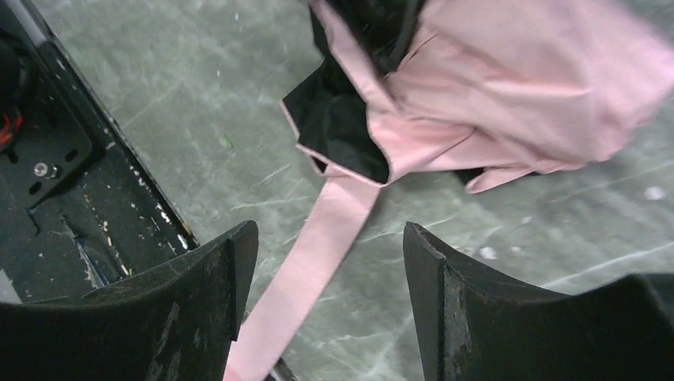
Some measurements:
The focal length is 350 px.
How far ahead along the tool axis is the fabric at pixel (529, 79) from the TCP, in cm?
The fabric at pixel (529, 79) is 4.5 centimeters ahead.
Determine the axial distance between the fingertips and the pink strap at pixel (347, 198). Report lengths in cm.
That'd be 4.7 centimeters.
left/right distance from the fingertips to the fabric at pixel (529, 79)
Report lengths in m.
My estimate is 0.083 meters to the right.
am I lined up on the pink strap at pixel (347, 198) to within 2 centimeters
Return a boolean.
false
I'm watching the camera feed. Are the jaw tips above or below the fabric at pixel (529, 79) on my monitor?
The jaw tips appear below the fabric at pixel (529, 79) in the photo.
